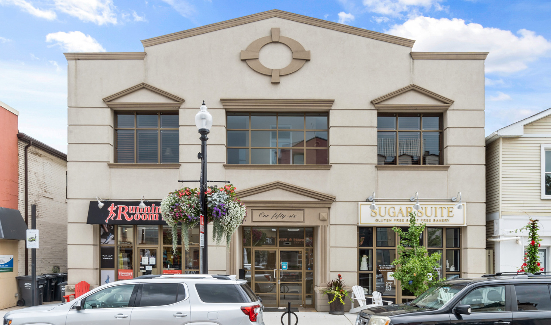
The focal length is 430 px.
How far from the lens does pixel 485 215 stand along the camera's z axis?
49.9 feet

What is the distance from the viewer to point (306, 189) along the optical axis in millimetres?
14281

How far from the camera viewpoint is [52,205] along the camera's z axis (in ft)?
61.1

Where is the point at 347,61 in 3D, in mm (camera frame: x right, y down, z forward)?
(2467, -3468, 14781)

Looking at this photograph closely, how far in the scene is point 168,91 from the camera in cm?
1465

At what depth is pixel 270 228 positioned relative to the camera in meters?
14.9

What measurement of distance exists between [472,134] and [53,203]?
17113 millimetres

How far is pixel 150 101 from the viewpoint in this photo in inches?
575

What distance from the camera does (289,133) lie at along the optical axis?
49.4ft

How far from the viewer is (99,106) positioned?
1463 centimetres

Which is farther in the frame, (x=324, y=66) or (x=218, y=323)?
(x=324, y=66)

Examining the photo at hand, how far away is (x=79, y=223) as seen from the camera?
46.9 feet

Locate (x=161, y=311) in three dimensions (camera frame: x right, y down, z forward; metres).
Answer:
(-2.11, 2.75, 7.92)

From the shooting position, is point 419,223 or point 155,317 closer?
point 155,317

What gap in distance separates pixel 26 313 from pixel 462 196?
12755mm

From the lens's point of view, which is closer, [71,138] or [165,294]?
[165,294]

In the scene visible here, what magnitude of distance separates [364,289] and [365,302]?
110cm

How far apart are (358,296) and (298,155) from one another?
500cm

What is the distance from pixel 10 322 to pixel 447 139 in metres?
13.2

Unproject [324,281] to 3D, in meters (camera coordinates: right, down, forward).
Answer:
(1.63, 3.94, 14.24)

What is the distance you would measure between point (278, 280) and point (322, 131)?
5355 millimetres
